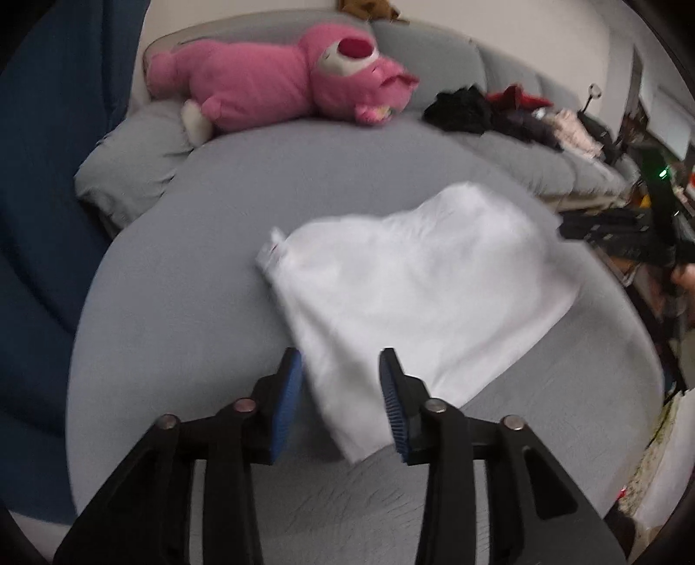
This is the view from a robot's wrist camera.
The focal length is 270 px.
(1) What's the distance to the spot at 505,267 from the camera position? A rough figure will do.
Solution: 0.23 metres
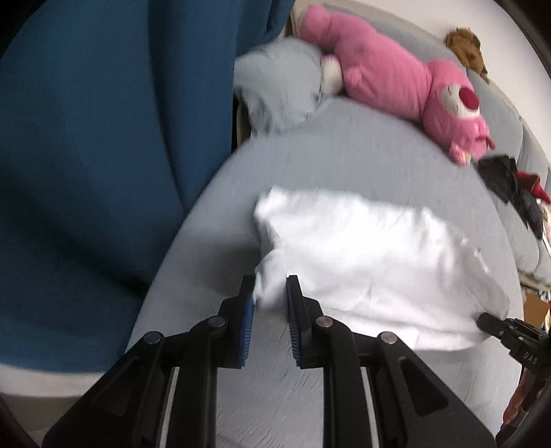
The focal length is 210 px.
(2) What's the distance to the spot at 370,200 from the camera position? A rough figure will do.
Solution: 0.27 metres
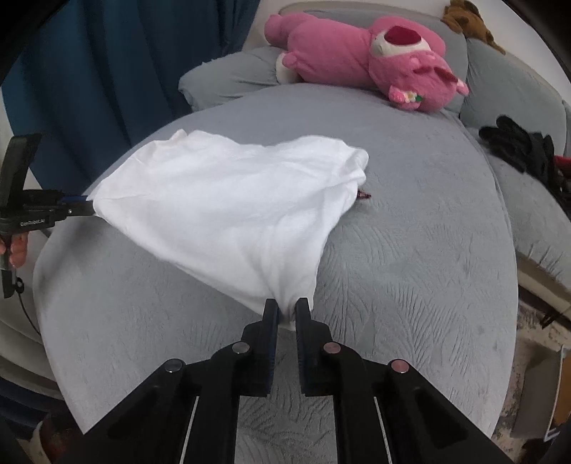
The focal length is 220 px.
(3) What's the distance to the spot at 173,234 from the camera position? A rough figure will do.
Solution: 0.16 metres
